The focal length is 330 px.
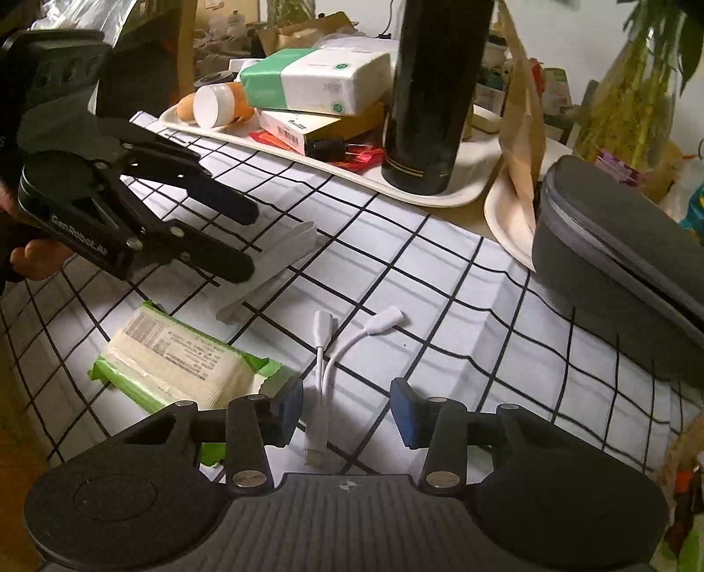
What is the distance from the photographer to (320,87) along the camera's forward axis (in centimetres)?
25.4

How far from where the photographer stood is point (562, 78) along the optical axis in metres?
0.434

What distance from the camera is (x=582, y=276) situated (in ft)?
0.534

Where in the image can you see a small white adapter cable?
[323,330]

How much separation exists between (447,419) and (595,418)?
15.5 cm

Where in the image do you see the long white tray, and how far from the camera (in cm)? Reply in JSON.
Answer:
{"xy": [466, 193], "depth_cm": 25.8}

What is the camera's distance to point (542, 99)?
465 millimetres

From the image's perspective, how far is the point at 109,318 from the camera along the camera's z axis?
18.9cm

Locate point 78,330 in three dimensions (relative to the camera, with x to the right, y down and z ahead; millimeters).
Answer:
(-197, 18, 182)

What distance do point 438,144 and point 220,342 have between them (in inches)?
8.55

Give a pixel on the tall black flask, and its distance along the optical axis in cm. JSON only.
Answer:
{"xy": [435, 92], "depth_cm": 20.1}

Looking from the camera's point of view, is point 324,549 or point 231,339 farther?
point 231,339

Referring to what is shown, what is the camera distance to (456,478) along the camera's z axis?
0.057m

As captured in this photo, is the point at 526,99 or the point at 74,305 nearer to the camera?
the point at 526,99

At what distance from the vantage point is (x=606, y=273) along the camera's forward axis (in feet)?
0.486

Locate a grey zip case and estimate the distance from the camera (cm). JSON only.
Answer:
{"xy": [616, 246], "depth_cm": 14.0}

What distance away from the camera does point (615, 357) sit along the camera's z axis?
183mm

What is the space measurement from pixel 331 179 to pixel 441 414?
0.802 feet

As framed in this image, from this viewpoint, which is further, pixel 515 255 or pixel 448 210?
pixel 448 210

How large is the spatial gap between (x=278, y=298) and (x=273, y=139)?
0.211m

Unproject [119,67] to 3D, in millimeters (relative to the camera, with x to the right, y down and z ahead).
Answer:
(-435, -455, 386)

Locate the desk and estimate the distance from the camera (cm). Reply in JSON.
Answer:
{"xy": [440, 281], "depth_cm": 21.7}

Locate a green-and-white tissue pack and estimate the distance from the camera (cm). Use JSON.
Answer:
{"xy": [317, 79], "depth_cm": 24.7}
